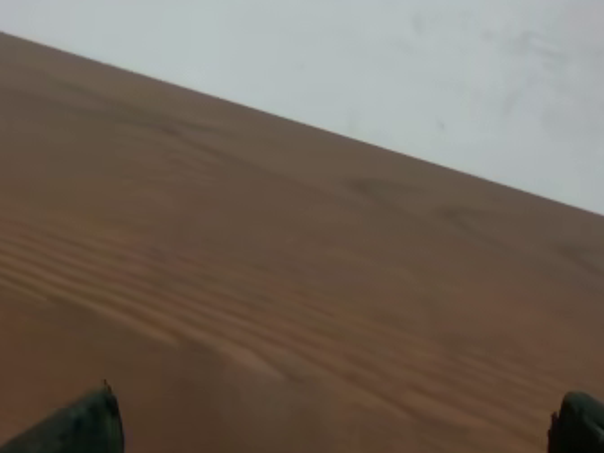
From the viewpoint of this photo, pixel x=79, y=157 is 479 mm away.
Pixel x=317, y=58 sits 584 mm from the camera.
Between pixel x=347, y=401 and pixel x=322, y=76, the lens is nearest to pixel x=347, y=401.
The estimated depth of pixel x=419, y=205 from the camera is 527 mm.
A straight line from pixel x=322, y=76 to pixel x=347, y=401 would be 367 mm long.
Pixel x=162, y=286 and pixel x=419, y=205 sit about 255 mm from each other.
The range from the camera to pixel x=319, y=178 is 530 mm.
